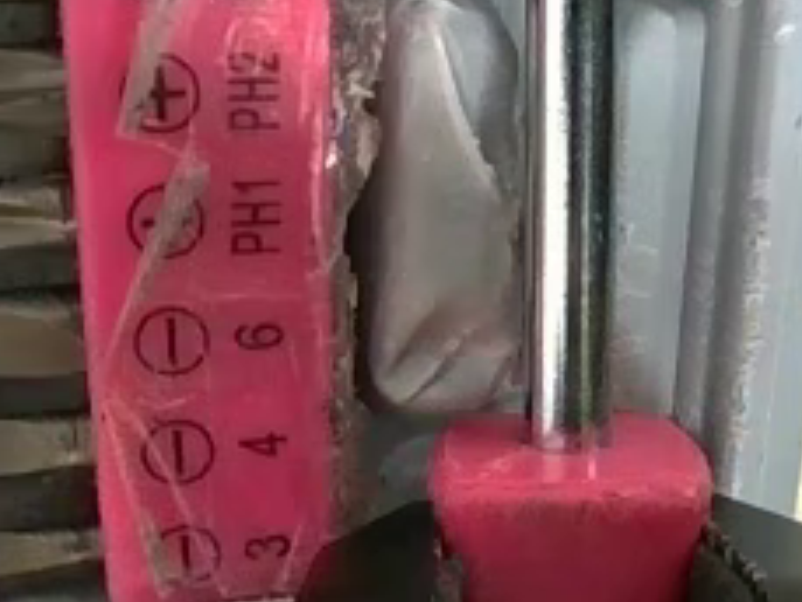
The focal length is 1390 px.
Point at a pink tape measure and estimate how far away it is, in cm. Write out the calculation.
Position in the image: (197, 12)
Endpoints: (80, 253), (336, 245)
Span in pixels = √((336 − 80)² + (253 − 245)²) = 256 px
Real span ≈ 1.6 cm
Depth = focal length × real span ÷ span in pixels = 1390 × 1.6 ÷ 256 = 8.7 cm
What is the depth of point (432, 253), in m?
0.093
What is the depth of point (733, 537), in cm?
8.8
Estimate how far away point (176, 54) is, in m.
0.082
